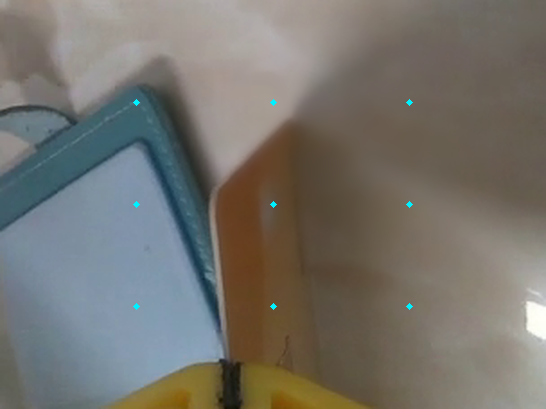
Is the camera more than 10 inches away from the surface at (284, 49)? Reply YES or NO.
NO.
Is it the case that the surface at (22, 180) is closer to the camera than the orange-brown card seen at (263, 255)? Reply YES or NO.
NO.
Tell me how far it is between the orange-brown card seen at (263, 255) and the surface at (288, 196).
Roughly 0.8 inches in a straight line.
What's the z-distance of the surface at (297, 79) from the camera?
It's 5.2 inches away.
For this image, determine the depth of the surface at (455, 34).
Close to 4.3 inches.
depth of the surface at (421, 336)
Its depth is about 5.2 inches.
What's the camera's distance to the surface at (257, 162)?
Roughly 4.7 inches.
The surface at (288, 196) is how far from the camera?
About 5.3 inches from the camera.
